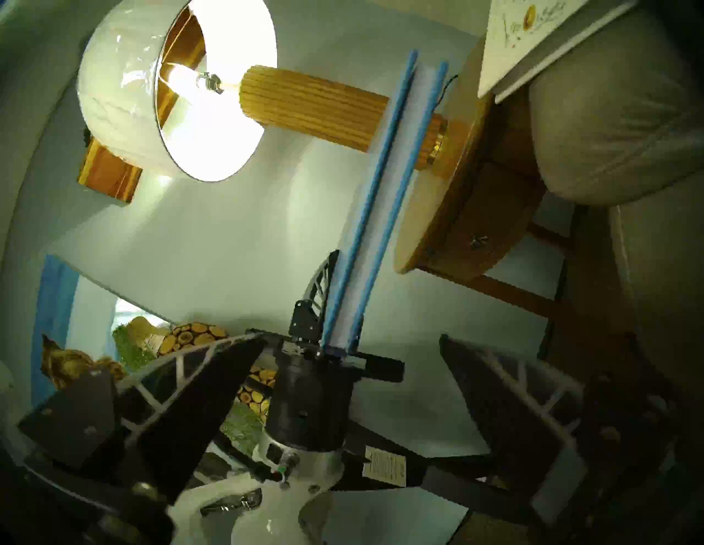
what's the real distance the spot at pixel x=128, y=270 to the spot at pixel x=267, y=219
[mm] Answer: About 554 millimeters, straight-line.
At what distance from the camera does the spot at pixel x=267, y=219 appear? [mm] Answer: The camera is 889 millimeters from the spot at pixel x=267, y=219.
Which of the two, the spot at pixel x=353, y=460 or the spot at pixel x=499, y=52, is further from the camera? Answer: The more distant is the spot at pixel x=353, y=460.
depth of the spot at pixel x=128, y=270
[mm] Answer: I'd estimate 878 millimeters.
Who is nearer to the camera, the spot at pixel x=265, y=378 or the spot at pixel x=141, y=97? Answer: The spot at pixel x=141, y=97, I think.
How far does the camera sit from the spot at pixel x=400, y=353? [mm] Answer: Approximately 856 millimeters.
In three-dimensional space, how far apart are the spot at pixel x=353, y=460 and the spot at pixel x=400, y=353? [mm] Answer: It's about 372 millimeters.
